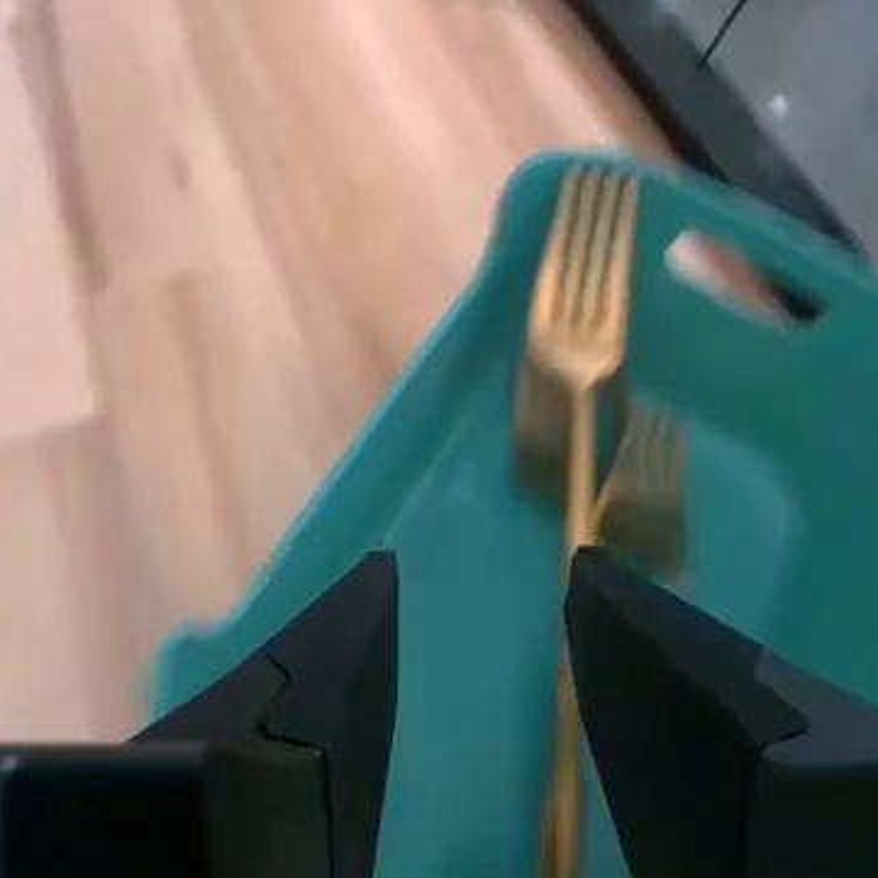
Question: Reading the photo right to left like a line of Arabic text, do you come to the gold fork at (576, 352) after or before the photo's centre?
Answer: before

Question: Taking max over x of the image's centre point and the teal bin at (852, 435), which would be picked, the object or the centre?
Answer: the object

Question: If the gold fork at (576, 352) were dragged vertically to the bottom of the photo, would the bottom-right quarter contain it?
Answer: yes

Question: With x growing to the right, is centre_x minus the teal bin at (852, 435)'s x greater than zero?
Answer: no

